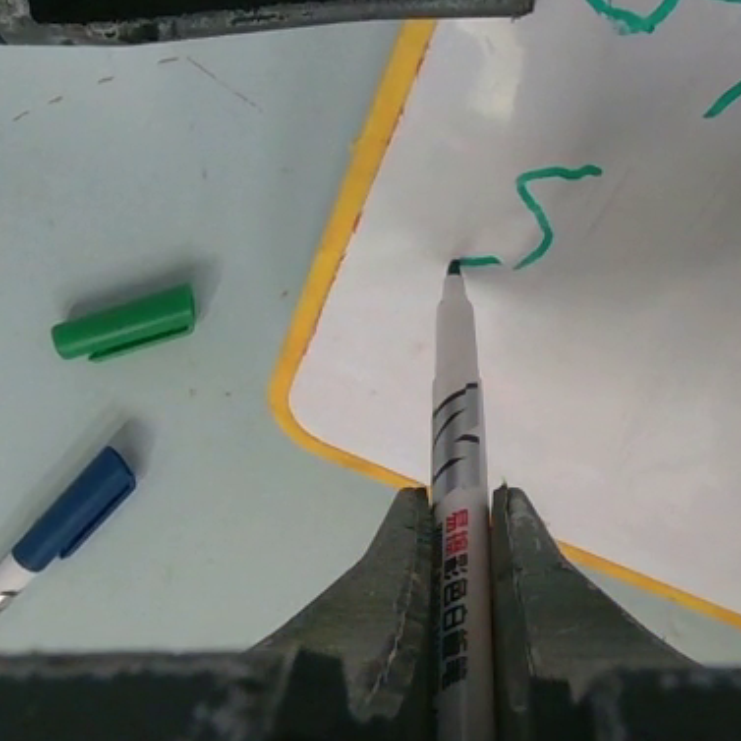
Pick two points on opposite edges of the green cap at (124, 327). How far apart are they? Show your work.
True span ≈ 4.1 cm
Edges: (57, 349), (194, 306)
Span in the image = √((194 - 57)² + (349 - 306)²) = 144 px
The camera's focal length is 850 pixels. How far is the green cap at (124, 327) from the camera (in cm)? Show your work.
Depth = focal length × true span / span in the image = 850 × 4.1 / 144 = 24.2 cm
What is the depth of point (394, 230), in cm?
18.7
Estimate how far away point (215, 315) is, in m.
0.261
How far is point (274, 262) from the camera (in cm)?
26.3
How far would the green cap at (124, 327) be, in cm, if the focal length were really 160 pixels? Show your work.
Depth = focal length × true span / span in the image = 160 × 4.1 / 144 = 4.6 cm
